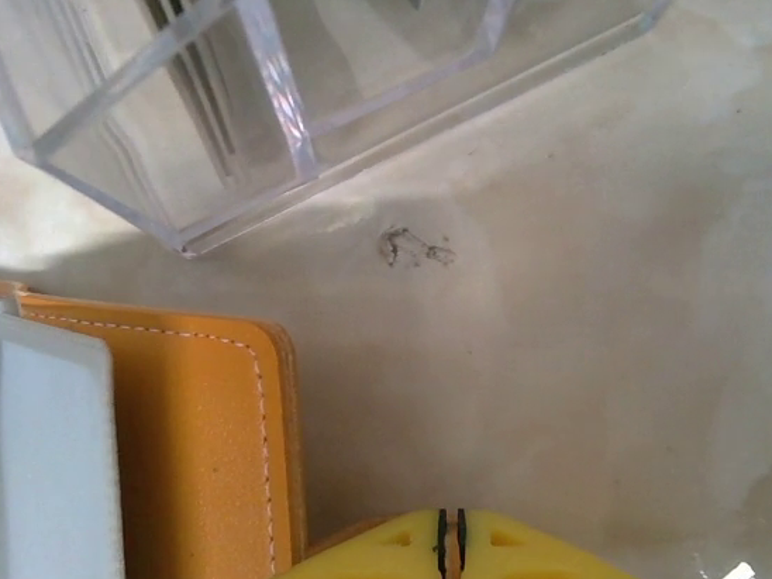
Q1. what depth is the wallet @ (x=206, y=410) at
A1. 8.4cm

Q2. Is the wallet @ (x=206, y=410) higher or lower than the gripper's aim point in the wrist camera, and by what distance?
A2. 2.5cm up

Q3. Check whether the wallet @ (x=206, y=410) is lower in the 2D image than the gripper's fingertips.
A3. no

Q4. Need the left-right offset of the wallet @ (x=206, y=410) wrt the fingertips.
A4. 3.7cm to the left

